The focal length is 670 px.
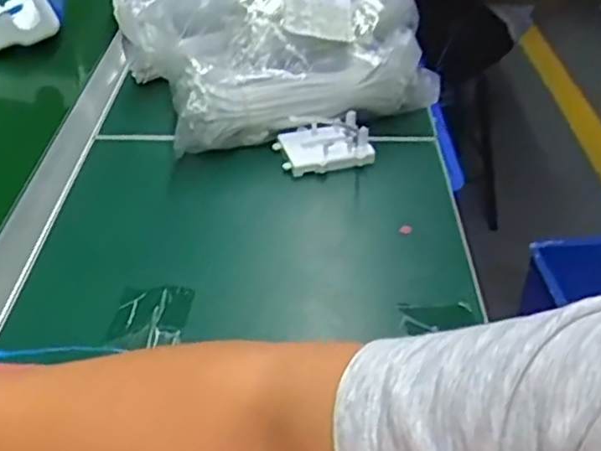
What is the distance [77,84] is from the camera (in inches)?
35.54

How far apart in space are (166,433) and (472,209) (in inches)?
51.19

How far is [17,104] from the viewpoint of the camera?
35.01 inches

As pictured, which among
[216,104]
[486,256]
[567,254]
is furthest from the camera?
[486,256]

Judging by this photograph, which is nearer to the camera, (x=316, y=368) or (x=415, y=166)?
(x=316, y=368)

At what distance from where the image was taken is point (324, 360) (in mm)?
323

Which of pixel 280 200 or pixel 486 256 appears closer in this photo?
pixel 280 200

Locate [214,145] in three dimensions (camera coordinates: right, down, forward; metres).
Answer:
(-0.083, -0.077, 0.641)

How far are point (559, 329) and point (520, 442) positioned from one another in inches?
1.75

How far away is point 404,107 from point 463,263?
23.3 cm

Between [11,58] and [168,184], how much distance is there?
0.356 m

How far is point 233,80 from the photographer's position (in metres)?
0.634

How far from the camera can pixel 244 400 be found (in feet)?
1.030

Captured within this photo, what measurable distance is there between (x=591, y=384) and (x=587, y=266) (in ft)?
3.308

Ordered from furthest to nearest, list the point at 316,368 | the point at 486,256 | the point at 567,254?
the point at 486,256, the point at 567,254, the point at 316,368

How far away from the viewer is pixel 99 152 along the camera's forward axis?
0.690 meters

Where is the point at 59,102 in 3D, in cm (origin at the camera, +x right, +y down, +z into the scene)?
(-33.3, -17.0, 91.4)

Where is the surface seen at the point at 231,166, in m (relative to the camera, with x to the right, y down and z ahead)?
(-0.067, -0.057, 0.648)

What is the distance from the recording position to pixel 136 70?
30.47 inches

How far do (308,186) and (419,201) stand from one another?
0.106 m

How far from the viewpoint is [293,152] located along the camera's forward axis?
64.3 cm

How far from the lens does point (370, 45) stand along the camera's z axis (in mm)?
688

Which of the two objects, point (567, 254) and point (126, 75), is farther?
point (567, 254)
